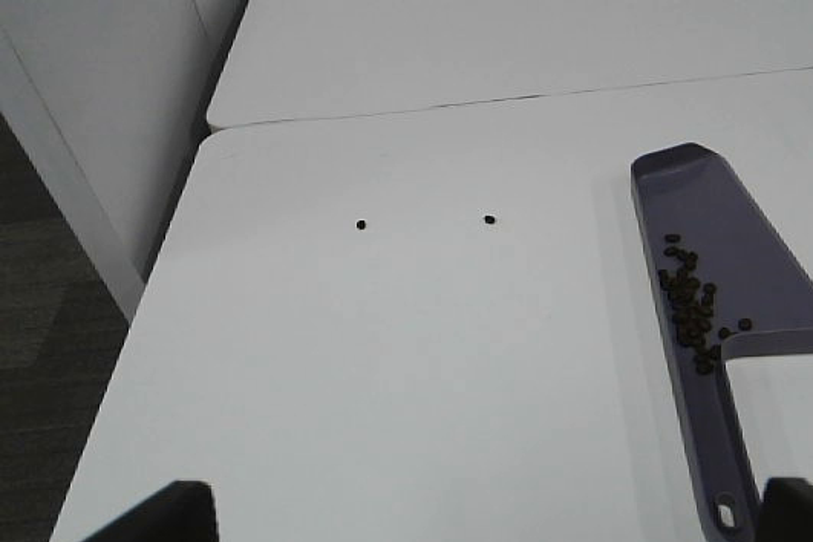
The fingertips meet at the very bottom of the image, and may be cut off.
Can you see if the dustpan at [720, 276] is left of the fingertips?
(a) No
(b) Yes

(a) No

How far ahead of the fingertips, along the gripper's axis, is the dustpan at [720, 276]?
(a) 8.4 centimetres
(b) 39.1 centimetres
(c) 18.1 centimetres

(b) 39.1 centimetres

